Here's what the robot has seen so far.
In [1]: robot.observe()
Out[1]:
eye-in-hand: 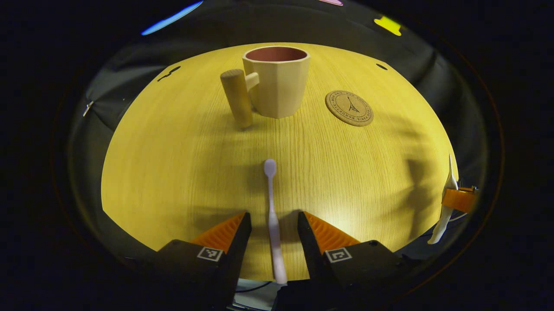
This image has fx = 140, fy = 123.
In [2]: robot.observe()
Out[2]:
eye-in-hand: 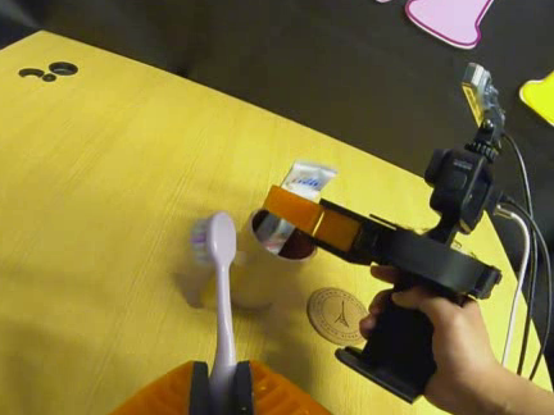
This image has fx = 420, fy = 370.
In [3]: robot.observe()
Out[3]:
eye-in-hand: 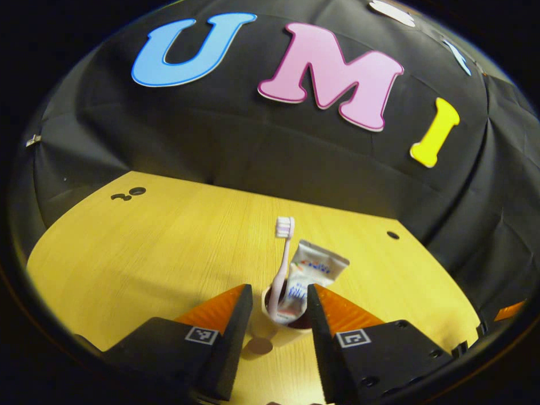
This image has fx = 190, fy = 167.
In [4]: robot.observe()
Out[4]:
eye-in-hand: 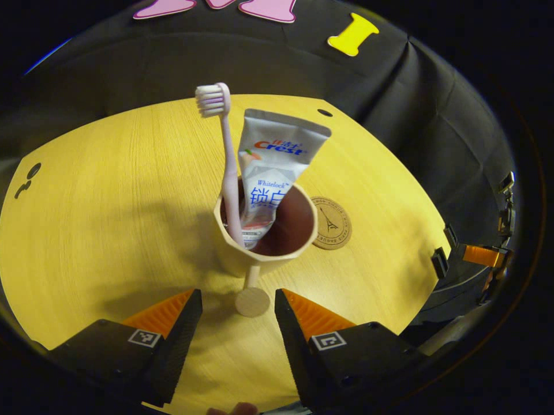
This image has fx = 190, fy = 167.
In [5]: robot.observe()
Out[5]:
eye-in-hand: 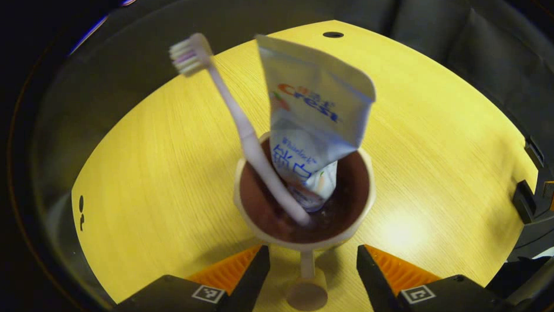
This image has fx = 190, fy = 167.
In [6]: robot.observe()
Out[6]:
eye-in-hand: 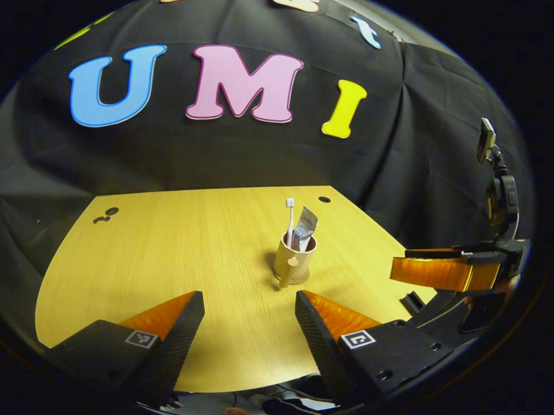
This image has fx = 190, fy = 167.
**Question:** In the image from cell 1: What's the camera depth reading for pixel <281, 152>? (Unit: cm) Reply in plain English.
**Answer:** About 17.3cm from the camera.

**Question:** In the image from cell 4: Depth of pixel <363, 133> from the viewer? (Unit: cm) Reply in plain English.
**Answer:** Close to 54.5cm.

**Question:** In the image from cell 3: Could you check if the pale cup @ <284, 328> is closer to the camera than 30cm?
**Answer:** yes

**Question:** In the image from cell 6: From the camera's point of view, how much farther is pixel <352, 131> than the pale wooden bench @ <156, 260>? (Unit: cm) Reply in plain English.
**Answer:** Depth difference is 33.4cm.

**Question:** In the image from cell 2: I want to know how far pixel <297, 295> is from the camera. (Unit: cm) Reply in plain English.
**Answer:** About 49.0cm.

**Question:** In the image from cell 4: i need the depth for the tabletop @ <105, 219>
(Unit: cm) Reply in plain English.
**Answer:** It's roughly 16.0cm from the lens.

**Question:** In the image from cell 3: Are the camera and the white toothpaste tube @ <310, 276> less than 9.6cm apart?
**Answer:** no

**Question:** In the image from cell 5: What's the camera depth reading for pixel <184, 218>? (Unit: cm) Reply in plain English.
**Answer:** 20.9cm or so.

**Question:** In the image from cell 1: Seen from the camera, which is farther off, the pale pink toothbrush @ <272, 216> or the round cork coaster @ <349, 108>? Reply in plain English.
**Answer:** The round cork coaster sits farther back.

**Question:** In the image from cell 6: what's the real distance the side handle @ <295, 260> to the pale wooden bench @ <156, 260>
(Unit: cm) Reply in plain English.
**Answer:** Looks like 32.1cm.

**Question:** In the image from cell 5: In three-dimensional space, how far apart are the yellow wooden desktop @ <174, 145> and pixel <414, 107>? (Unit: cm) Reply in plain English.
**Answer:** It comes to 38.2cm.

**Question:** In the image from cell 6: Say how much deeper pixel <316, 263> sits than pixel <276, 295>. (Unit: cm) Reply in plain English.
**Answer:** The gap is 10.9cm.

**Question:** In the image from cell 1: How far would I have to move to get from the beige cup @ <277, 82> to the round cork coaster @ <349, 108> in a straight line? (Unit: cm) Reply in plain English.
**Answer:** Roughly 14.5cm.

